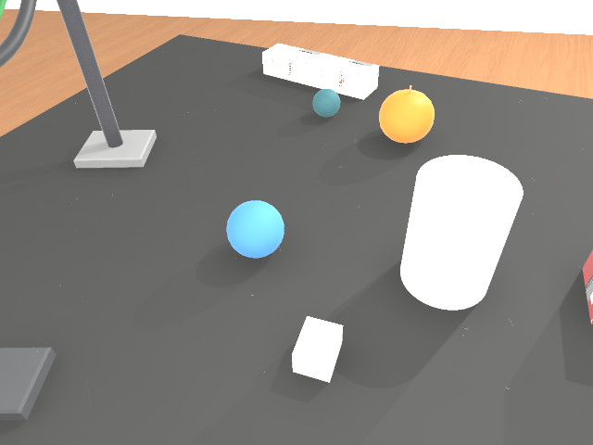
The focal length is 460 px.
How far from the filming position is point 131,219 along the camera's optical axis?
1.692ft

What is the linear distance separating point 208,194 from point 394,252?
227 mm

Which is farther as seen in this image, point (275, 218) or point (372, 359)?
point (275, 218)

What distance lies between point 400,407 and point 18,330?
333 millimetres

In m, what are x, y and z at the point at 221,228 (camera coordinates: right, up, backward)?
(-0.081, -0.007, -0.500)

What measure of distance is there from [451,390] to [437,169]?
7.13 inches

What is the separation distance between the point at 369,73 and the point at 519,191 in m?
0.396

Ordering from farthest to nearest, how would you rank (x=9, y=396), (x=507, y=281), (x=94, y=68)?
1. (x=94, y=68)
2. (x=507, y=281)
3. (x=9, y=396)

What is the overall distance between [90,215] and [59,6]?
22.4cm

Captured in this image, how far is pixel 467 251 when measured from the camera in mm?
361

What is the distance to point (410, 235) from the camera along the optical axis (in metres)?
0.399

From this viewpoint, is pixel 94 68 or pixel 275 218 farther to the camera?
pixel 94 68

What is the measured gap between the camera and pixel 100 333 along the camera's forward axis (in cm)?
40.3

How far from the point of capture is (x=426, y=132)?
591 millimetres

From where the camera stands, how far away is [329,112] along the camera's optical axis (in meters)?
0.654

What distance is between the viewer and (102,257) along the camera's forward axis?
0.472 meters

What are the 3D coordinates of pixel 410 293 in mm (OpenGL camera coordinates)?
(106, -65, -425)

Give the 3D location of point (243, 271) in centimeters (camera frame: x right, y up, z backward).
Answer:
(-5.2, -4.8, -45.2)

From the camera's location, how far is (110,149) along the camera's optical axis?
0.597m

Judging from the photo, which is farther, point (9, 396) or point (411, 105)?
point (411, 105)

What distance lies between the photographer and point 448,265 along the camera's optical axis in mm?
375

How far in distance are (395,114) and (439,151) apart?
3.12 inches

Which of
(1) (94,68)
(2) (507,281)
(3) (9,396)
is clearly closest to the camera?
(3) (9,396)
